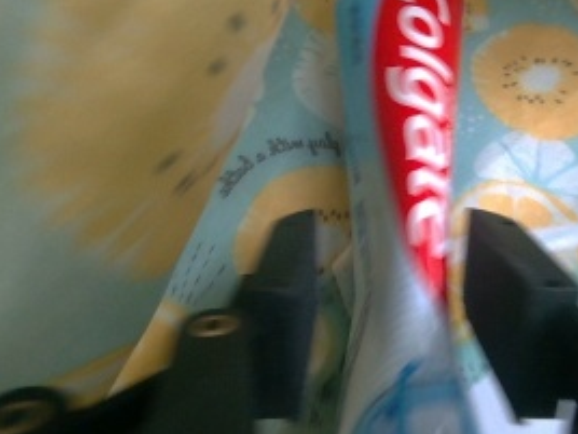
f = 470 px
### Give the 3D distance separating the Colgate toothpaste tube at <410, 163> and point <298, 236>. A rough figure will do. Spell it out.
Twenty-six millimetres

### Tell me the distance from the viewpoint to the Colgate toothpaste tube at <410, 163>. A rough figure will do. Spell it out.
Eighty-seven millimetres

### distance camera point <231, 152>
A rough figure will do. Spell it out.
One hundred forty-five millimetres

### What's the as-the-crow-flies distance from point <423, 432> to point <149, 201>? A rough figure will do. Spell it out.
Ninety-eight millimetres

### distance from camera to point <227, 234>? A rough figure will do. Spell it out.
One hundred thirty-seven millimetres

### Please report the distance between the lens and point <149, 201>. A rough figure will do. Spell it out.
One hundred forty millimetres

### depth check: point <298, 236> vs point <343, 175>, which is farther
Point <343, 175>

### What's the depth to point <270, 214>? A rough figure will do. Spell it out.
One hundred thirty-nine millimetres

